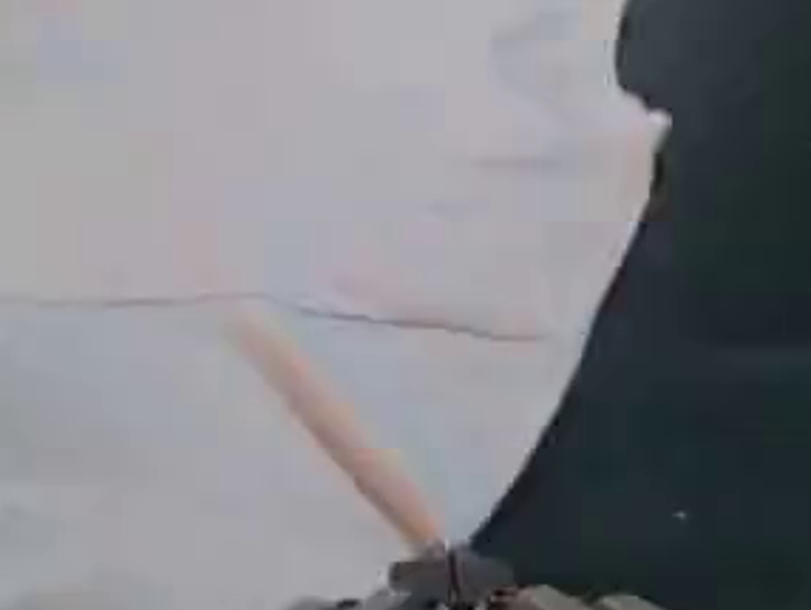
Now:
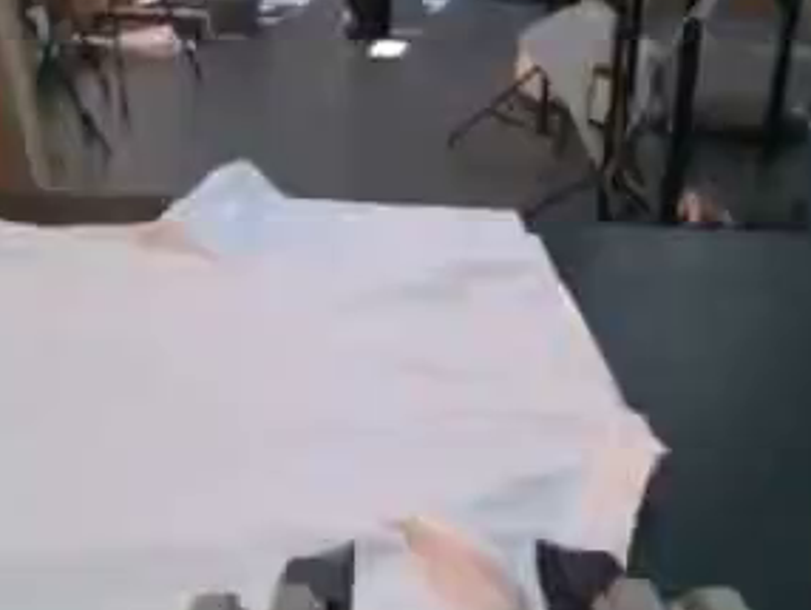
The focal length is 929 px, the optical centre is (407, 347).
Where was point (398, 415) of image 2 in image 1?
[465, 14]
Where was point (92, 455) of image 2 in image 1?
[252, 36]
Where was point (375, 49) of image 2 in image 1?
out of view
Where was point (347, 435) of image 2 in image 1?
[432, 25]
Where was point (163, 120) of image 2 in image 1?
out of view
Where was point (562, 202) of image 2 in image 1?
out of view
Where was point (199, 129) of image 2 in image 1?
out of view
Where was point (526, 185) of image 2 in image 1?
out of view
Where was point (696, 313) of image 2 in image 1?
out of view
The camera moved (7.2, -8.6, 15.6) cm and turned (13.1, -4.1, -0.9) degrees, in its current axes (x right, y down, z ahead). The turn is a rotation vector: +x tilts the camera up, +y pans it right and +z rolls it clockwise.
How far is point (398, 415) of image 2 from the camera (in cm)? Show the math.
Match in image 1: (465, 14)
Lens distortion: small
With the camera's turn undone = (465, 14) rotated by (-13.1, 4.1, 0.9) degrees = (531, 239)
Parallax in y = 239 - 415 = -176 px
Pixels from centre = 239 - 347 = -108 px
Depth = (focal length * move down - pixels from centre * move ahead) / parallax = (929 * (-8.6) - (-108) * 15.6) / (-176) = (-7989.4 - (-1684.8)) / (-176) = -6304.6 / (-176) = 35.8 cm
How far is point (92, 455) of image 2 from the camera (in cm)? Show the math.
Match in image 1: (252, 36)
Lens distortion: small
With the camera's turn undone = (252, 36) rotated by (-13.1, 4.1, 0.9) degrees = (329, 259)
Parallax in x = 329 - 92 = 237 px
Pixels from centre = 329 - 407 = -78 px
Depth = (focal length * move right - pixels from centre * move ahead) / parallax = (929 * 7.2 - (-78) * 15.6) / 237 = (6688.8 - (-1216.8)) / 237 = 7905.6 / 237 = 33.4 cm
